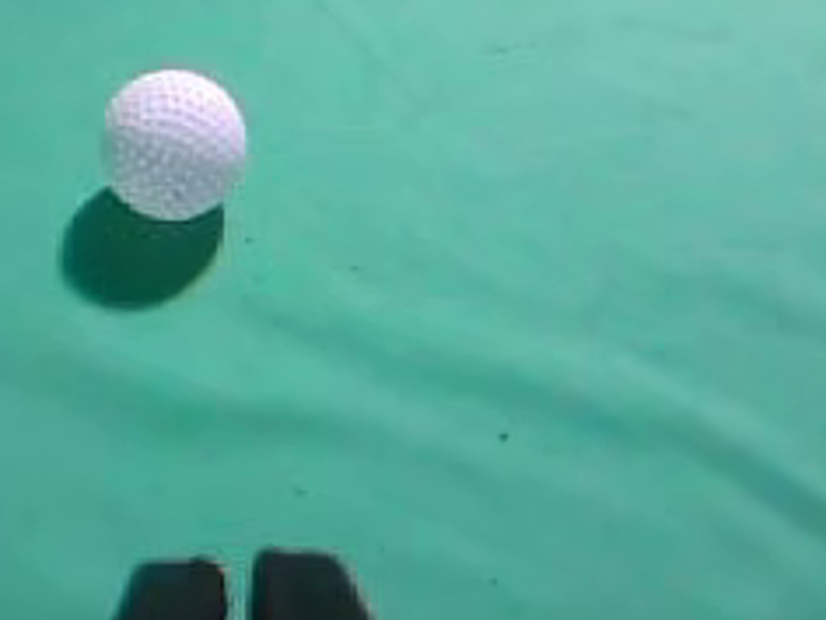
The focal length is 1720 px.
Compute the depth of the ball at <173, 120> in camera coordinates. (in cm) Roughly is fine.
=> 44 cm
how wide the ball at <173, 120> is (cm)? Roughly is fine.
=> 4 cm
